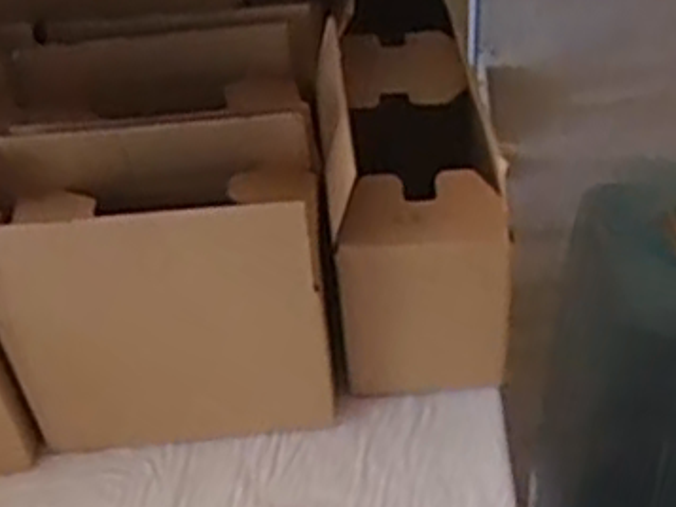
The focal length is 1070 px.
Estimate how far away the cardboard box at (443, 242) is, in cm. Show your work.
Edge pixels: (405, 39), (443, 391)
True size ≈ 30.5 cm
Size in pixels = √((443 − 405)² + (391 − 39)²) = 354 px
Distance = focal length × true size ÷ size in pixels = 1070 × 30.5 ÷ 354 = 92.2 cm
